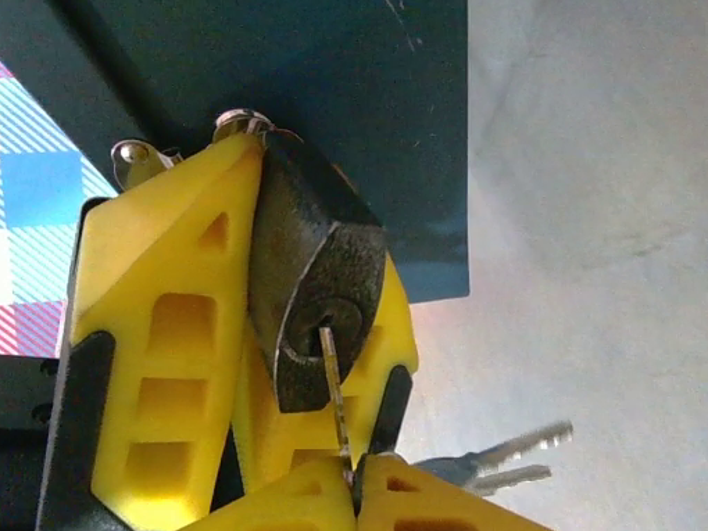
the depth at the spot at (621,4)?
[1] 0.400 m [2] 0.715 m [3] 0.224 m [4] 0.126 m
[4] 0.126 m
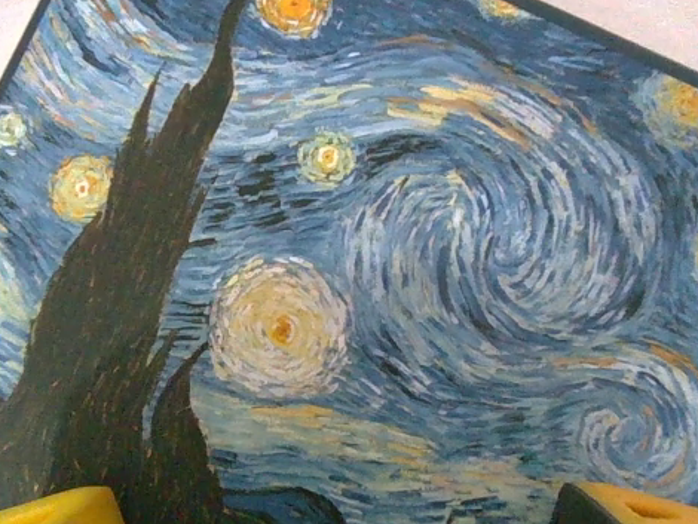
the depth at the spot at (358,300)?
[1] 0.165 m [2] 0.092 m
[2] 0.092 m
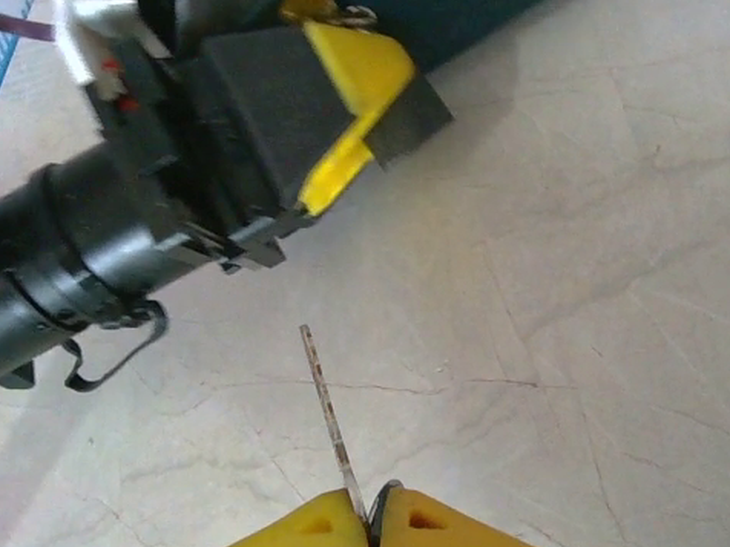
the depth at the spot at (98,400)?
[1] 0.353 m [2] 0.496 m [3] 0.697 m [4] 0.978 m
[1] 0.353 m
